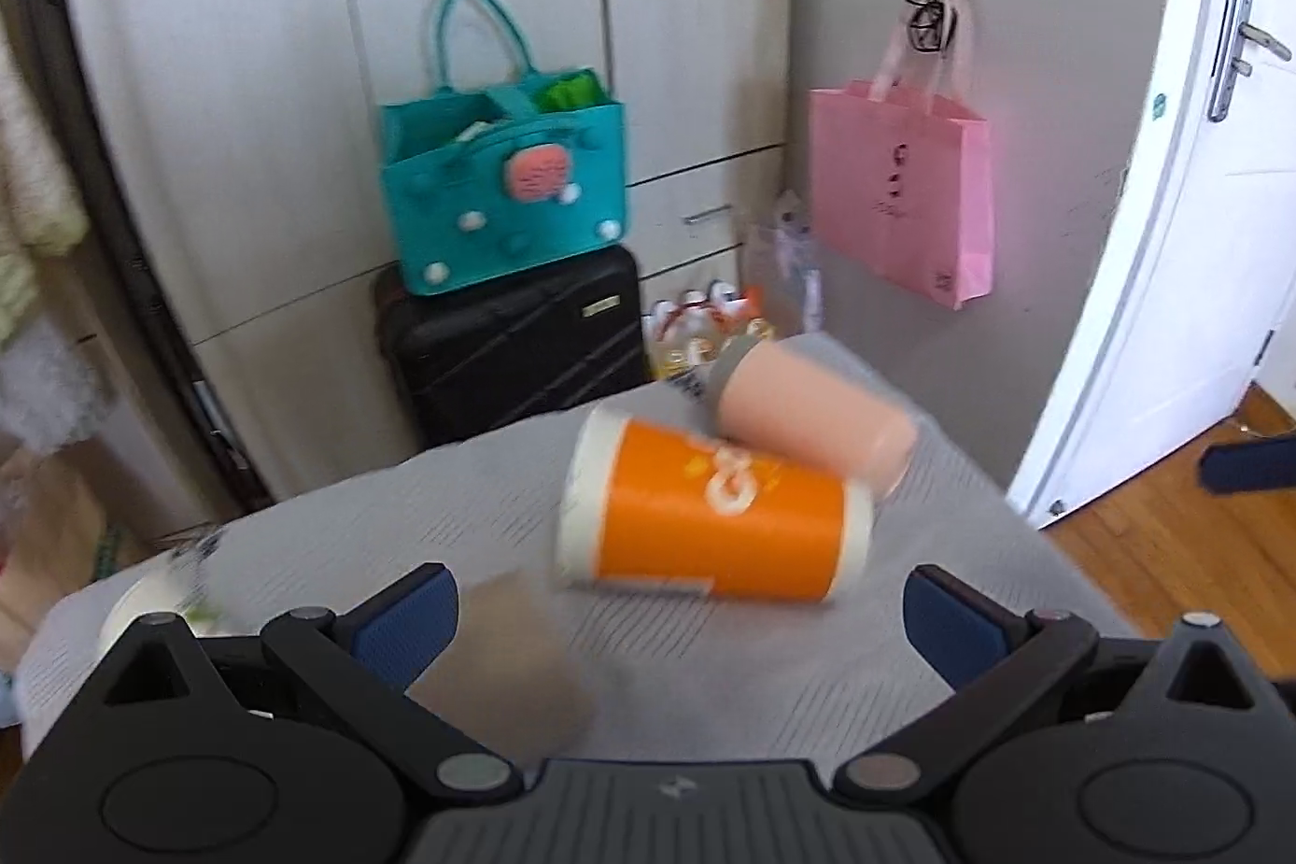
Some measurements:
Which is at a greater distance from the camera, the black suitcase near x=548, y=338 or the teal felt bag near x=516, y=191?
black suitcase

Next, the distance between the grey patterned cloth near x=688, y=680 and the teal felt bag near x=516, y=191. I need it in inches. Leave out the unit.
23.9

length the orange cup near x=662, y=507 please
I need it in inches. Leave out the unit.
5.4

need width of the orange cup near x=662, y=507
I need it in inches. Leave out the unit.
2.7

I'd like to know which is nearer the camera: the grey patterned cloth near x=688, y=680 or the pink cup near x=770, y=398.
grey patterned cloth

